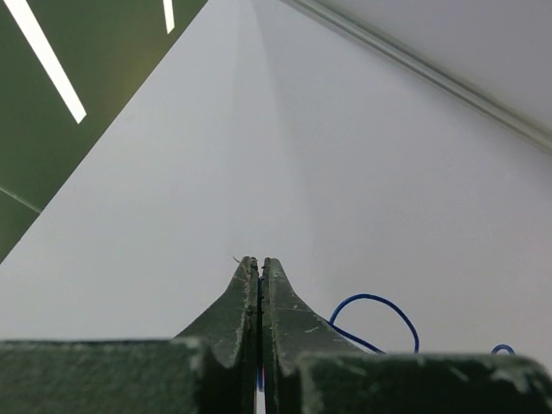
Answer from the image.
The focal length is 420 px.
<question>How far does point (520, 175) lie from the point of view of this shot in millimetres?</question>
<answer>874 mm.</answer>
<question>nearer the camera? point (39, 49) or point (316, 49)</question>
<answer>Point (316, 49).</answer>
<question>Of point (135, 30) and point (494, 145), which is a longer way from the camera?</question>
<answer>Point (135, 30).</answer>
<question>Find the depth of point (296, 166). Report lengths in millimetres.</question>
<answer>797 mm.</answer>
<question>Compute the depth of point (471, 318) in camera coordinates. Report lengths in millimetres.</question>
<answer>770 mm.</answer>
